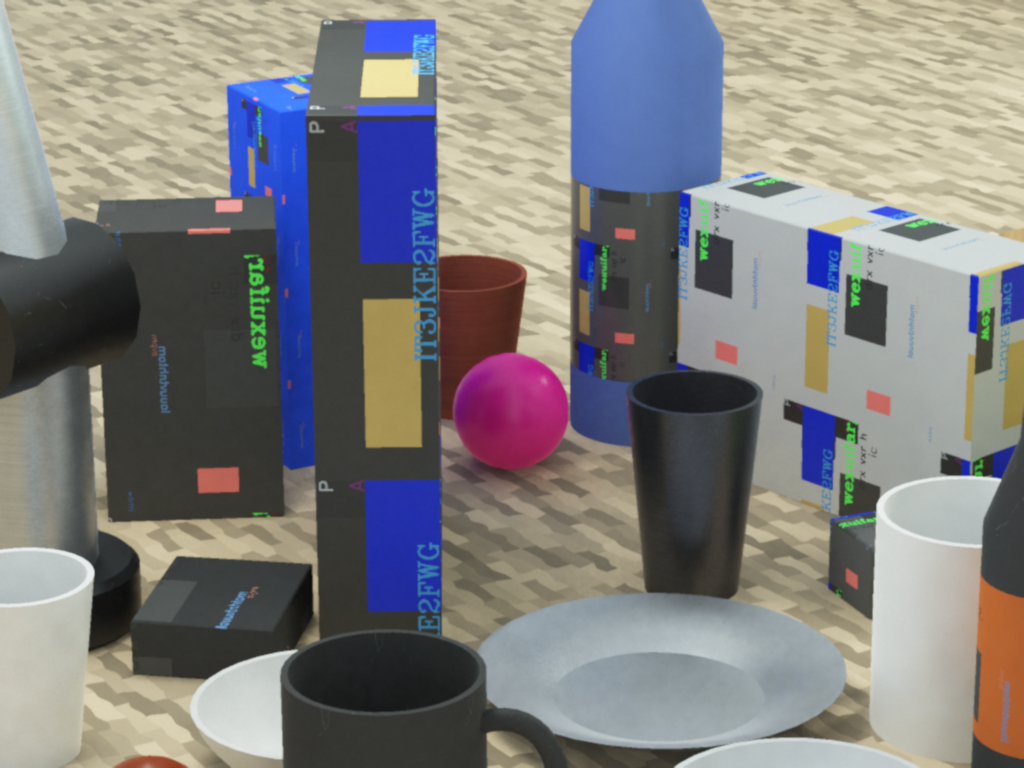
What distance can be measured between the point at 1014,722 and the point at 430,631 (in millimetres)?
325

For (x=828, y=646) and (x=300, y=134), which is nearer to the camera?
(x=828, y=646)

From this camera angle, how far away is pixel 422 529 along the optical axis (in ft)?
5.060

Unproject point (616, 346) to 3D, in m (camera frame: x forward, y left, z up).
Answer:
(1.831, -0.061, 0.022)

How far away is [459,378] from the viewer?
1.879 metres

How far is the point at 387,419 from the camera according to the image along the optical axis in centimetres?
152.3

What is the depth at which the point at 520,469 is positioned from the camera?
1.815 metres

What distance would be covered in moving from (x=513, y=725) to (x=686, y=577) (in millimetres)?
328

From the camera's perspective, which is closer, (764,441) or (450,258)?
(764,441)

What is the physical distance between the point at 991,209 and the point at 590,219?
0.587 meters

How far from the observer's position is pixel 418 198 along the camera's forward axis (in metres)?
1.487

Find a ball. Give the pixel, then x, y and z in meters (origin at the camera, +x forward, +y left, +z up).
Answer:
(511, 411), at (1.776, 0.000, -0.015)

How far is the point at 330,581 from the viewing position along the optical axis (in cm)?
155.1

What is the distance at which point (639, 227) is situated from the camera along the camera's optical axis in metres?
1.804

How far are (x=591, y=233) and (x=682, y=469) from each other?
0.262 meters

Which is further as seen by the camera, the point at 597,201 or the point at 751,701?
the point at 597,201

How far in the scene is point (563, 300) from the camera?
6.937 ft

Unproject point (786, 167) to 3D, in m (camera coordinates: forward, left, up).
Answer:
(2.428, -0.211, 0.167)

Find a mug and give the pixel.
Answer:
[928, 614]
